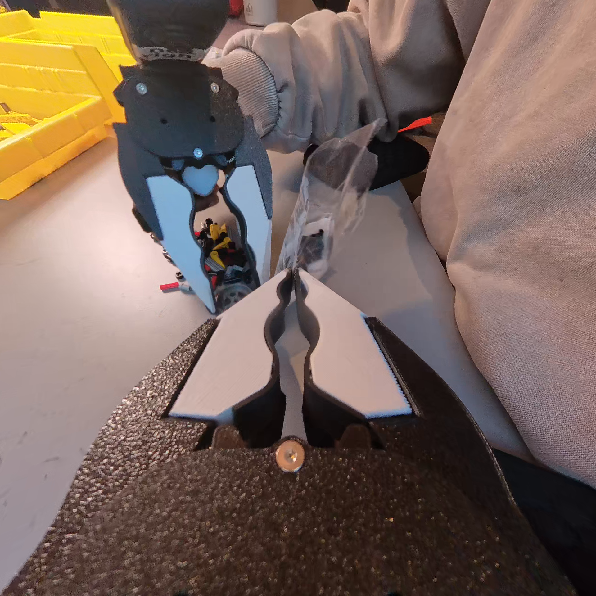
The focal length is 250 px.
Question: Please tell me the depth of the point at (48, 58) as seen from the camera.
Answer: about 340 millimeters

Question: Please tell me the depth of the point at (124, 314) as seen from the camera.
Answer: about 211 millimeters

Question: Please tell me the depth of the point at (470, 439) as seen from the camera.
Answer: about 59 millimeters

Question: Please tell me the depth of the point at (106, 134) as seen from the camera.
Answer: about 398 millimeters

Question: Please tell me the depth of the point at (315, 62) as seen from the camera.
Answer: about 261 millimeters

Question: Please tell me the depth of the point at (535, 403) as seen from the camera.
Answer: about 159 millimeters

